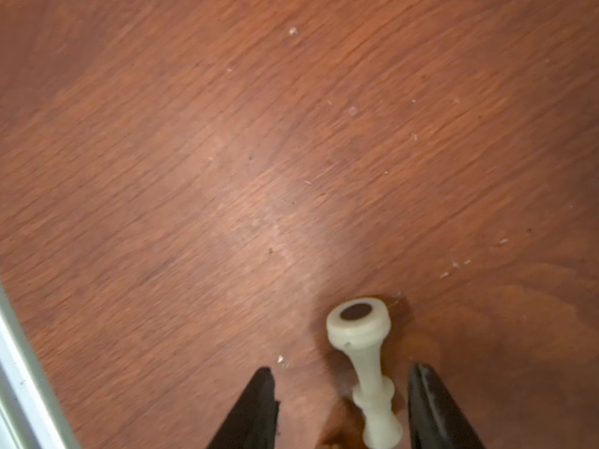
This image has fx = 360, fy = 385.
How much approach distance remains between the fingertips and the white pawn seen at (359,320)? approximately 1.6 centimeters
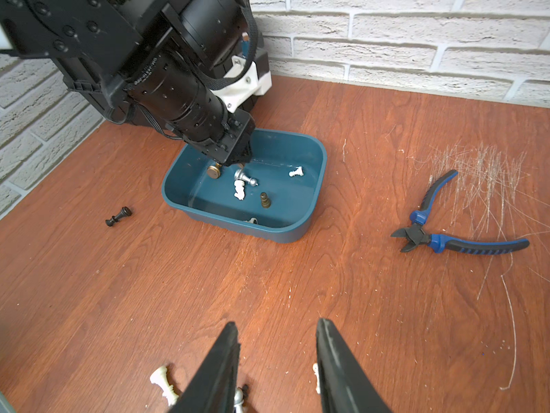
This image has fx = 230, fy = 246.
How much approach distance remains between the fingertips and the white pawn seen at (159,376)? approximately 9.7 centimeters
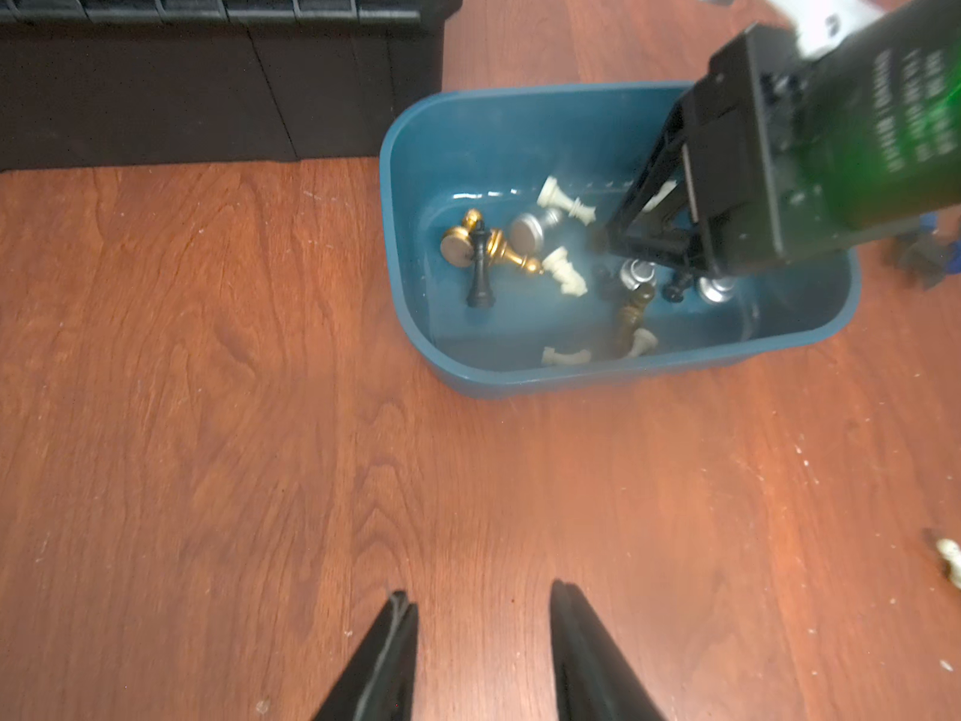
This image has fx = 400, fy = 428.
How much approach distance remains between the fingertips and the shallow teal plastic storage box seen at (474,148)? approximately 22.5 centimeters
